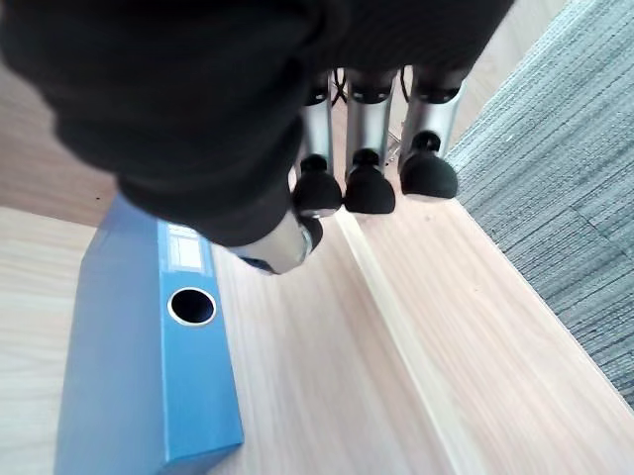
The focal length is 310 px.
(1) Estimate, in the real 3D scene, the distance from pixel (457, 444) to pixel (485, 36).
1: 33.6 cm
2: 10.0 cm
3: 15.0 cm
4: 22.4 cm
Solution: 3: 15.0 cm
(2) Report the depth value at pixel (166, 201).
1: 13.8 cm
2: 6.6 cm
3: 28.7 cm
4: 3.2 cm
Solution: 2: 6.6 cm
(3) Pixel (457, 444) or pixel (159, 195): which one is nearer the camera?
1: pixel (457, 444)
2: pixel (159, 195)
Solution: 2: pixel (159, 195)
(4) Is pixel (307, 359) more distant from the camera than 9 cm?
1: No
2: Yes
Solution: 2: Yes
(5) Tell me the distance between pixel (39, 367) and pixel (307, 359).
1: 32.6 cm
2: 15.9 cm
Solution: 1: 32.6 cm
